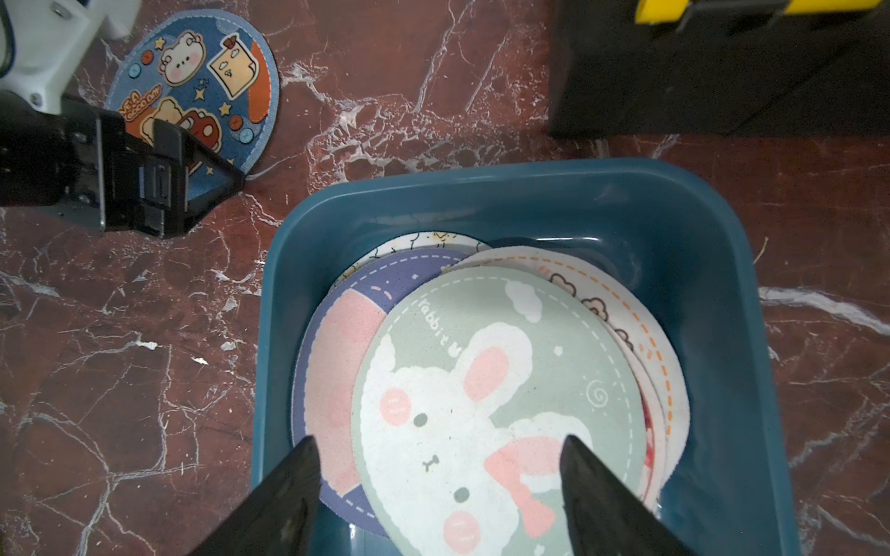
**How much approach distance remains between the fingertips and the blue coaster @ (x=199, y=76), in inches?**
about 10.6 in

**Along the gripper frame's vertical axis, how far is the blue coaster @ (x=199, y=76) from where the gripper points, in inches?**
up: 4.4 in

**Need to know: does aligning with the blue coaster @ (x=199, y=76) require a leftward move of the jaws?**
yes

